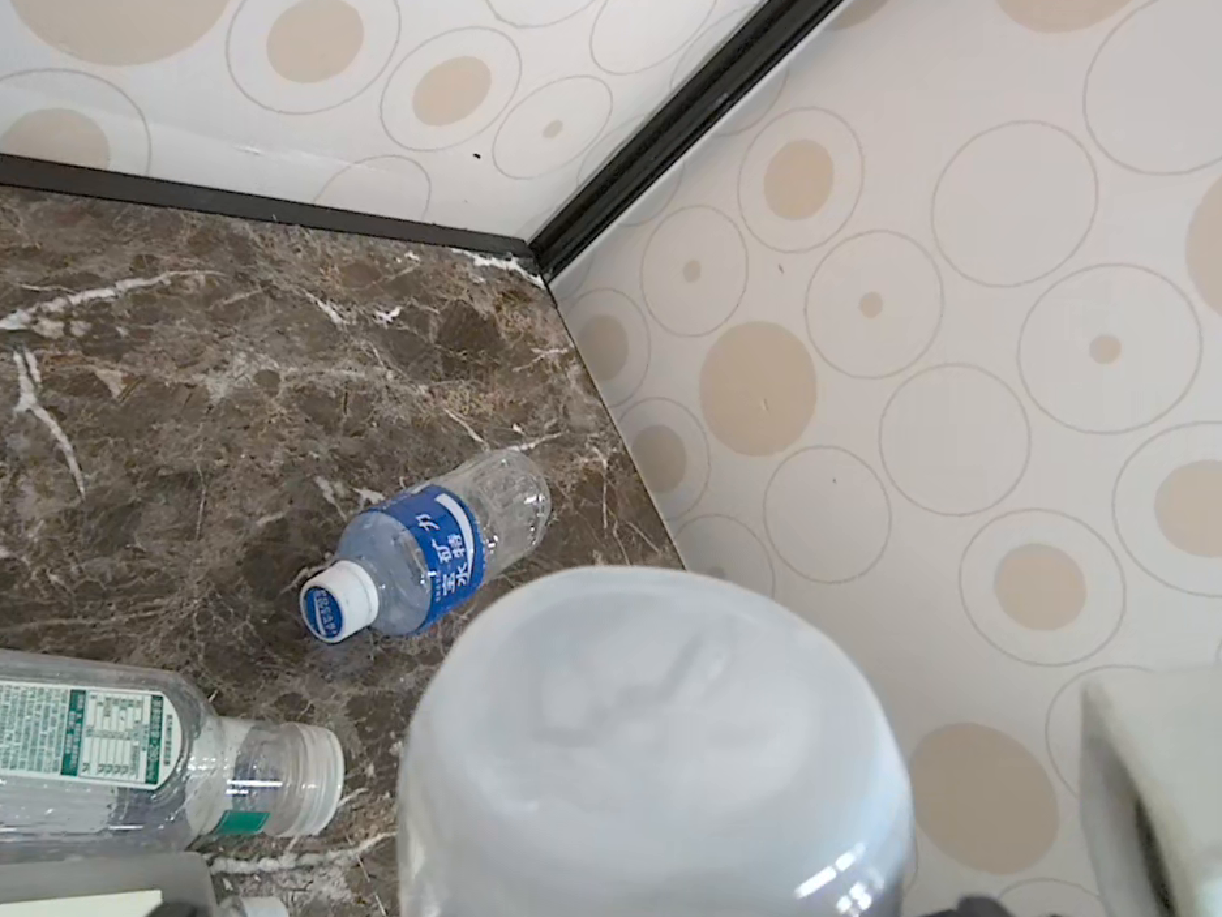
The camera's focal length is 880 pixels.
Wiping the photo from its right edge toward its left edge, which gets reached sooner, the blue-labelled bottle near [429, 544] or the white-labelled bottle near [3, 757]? The blue-labelled bottle
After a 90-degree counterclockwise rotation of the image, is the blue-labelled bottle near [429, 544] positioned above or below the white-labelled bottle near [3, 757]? Above
